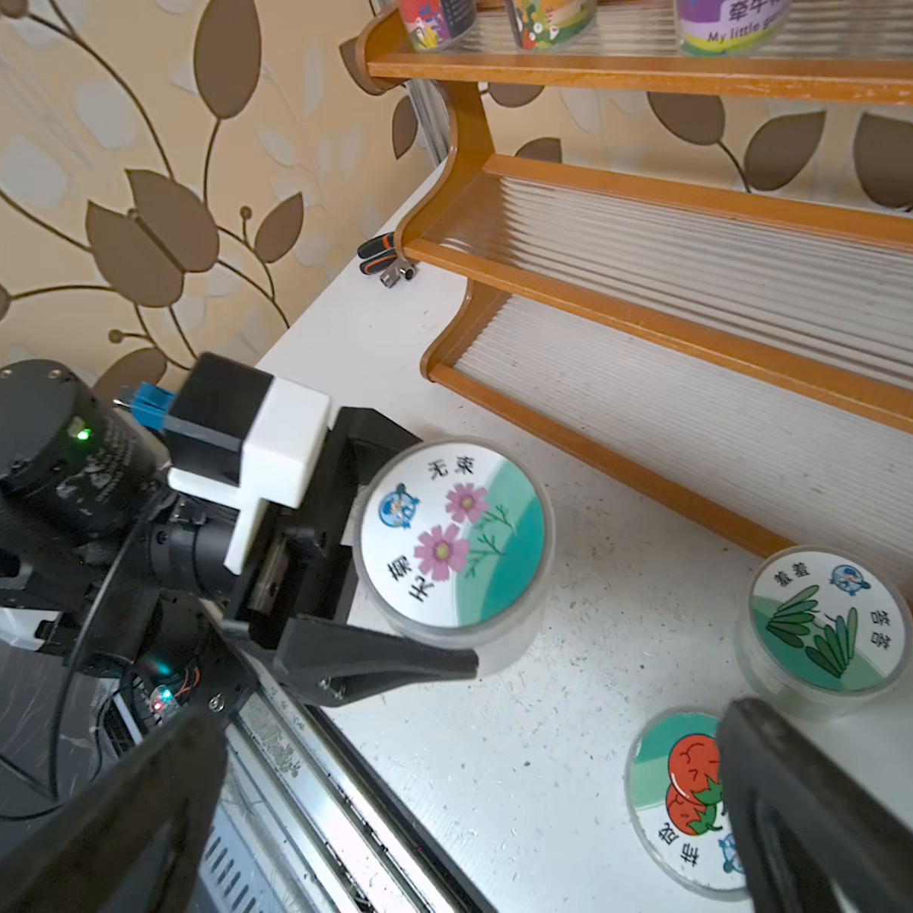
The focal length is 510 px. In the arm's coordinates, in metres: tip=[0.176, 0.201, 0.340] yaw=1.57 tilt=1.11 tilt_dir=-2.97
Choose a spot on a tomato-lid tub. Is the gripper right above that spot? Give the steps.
Tomato-lid tub: pixel (687, 791)
Spot straight below the gripper: (616, 810)
Gap right in the picture ≈ 0.046 m
Gap up in the picture ≈ 0.005 m
Picture right, in the arm's axes = (cos(yaw), sin(yaw)) = (cos(1.57), sin(1.57)) = (0.001, 1.000)
Picture up, in the arm's axes = (-sin(yaw), cos(yaw)) = (-1.000, 0.001)
Move = gap right · picture right + gap up · picture up = 0.046 · (0.001, 1.000) + 0.005 · (-1.000, 0.001) = (-0.005, 0.046) m
New position = tip + move = (0.176, 0.201) + (-0.005, 0.046) = (0.171, 0.247) m
Length of the move = √((-0.005)² + 0.046²) = 0.046 m
Lined up (within 0.02 m)? 0.046 ≥ 0.02, so no
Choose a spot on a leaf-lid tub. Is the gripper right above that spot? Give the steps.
Leaf-lid tub: pixel (829, 624)
Spot straight below the gripper: (616, 810)
Gap right in the picture ≈ 0.141 m
Gap up in the picture ≈ 0.080 m
Picture right, in the arm's axes = (cos(yaw), sin(yaw)) = (cos(1.57), sin(1.57)) = (0.001, 1.000)
Picture up, in the arm's axes = (-sin(yaw), cos(yaw)) = (-1.000, 0.001)
Move = gap right · picture right + gap up · picture up = 0.141 · (0.001, 1.000) + 0.080 · (-1.000, 0.001) = (-0.080, 0.141) m
New position = tip + move = (0.176, 0.201) + (-0.080, 0.141) = (0.096, 0.342) m
Length of the move = √((-0.080)² + 0.141²) = 0.162 m
Lined up (within 0.02 m)? 0.162 ≥ 0.02, so no
